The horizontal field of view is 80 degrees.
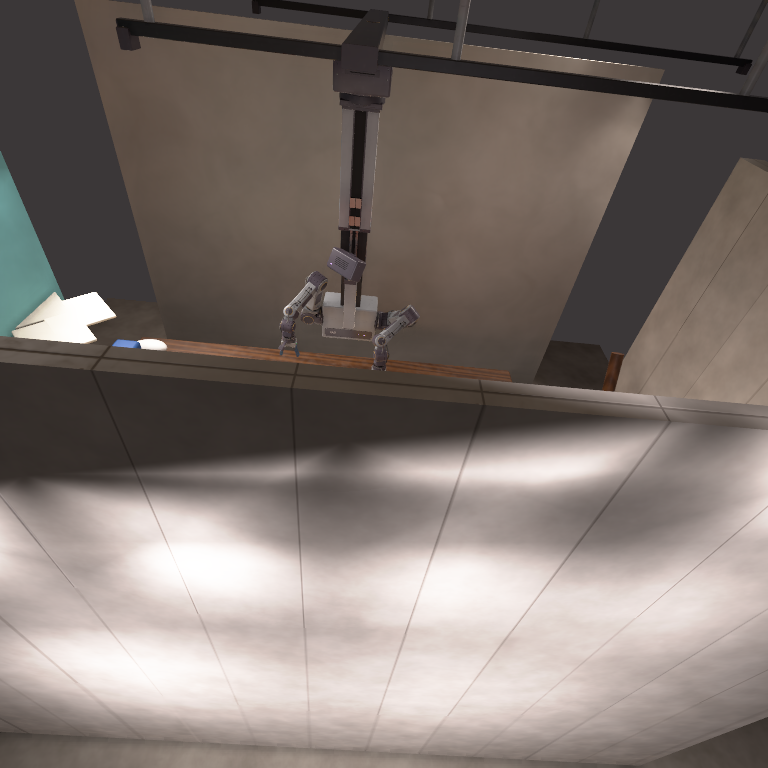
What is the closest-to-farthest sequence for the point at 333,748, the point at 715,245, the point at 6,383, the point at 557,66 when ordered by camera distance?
the point at 6,383 < the point at 715,245 < the point at 333,748 < the point at 557,66

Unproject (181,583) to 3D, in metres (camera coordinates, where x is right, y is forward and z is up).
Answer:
(-0.432, 0.973, -0.425)

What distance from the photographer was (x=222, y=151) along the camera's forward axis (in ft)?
9.427

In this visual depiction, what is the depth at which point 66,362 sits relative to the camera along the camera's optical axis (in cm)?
57.7

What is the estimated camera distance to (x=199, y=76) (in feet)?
8.561

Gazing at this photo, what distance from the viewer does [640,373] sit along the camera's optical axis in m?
2.307

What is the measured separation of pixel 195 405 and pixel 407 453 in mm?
300

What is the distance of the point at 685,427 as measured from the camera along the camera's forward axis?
24.12 inches

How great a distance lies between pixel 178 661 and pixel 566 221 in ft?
10.503

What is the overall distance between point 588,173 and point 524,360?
153.5 cm

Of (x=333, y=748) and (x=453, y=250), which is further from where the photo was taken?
(x=453, y=250)

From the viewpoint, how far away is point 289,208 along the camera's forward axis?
3.103 m

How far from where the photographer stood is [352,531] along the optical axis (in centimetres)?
81.3

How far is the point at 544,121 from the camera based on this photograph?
2715mm

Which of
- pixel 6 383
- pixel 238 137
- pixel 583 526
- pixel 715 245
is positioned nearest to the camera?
pixel 6 383

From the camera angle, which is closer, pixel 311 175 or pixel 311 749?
pixel 311 749

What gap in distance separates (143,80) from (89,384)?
287.0 cm

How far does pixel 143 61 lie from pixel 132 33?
1395 millimetres

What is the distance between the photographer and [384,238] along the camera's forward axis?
322.9 centimetres

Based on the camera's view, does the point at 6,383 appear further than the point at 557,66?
No

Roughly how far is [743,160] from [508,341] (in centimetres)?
212.5

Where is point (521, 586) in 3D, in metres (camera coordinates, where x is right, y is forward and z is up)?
(0.283, 0.940, -0.417)

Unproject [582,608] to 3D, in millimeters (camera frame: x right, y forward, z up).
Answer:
(437, 1004, -494)
